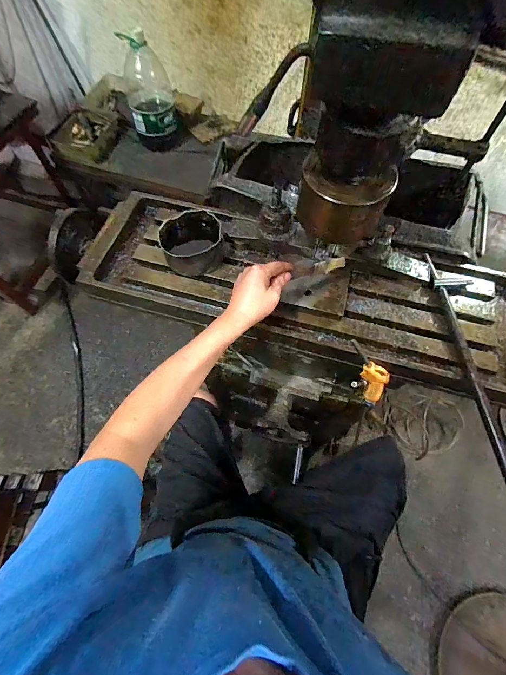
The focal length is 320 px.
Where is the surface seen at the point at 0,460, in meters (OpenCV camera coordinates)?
(-0.992, 0.483, 1.243)

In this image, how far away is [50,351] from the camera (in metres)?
1.45

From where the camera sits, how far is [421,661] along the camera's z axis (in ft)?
3.34

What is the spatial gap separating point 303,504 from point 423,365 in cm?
32.3

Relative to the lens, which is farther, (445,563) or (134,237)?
(445,563)

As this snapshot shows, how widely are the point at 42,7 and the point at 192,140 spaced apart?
0.91 m

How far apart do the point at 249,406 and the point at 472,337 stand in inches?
23.39

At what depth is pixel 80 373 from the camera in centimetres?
140.3

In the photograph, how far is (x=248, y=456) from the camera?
1.25 metres

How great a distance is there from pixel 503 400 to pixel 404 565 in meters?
0.95

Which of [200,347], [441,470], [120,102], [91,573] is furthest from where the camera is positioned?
[120,102]

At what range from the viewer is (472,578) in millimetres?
1157

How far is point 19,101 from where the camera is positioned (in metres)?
1.19

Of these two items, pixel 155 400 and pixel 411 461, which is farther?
pixel 411 461

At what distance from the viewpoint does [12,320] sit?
1.53 m

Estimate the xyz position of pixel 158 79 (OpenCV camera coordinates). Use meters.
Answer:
(-0.361, -0.981, 1.228)

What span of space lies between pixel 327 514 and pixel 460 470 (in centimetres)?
102.1

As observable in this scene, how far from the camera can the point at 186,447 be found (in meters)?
0.63

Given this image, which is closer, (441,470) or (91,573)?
(91,573)

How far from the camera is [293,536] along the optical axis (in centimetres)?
54.5

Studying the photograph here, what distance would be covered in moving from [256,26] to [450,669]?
2393mm

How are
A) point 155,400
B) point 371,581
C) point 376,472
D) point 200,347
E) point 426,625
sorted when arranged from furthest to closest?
1. point 426,625
2. point 376,472
3. point 371,581
4. point 200,347
5. point 155,400

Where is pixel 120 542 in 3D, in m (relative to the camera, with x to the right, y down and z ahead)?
(-0.110, 0.171, 0.264)
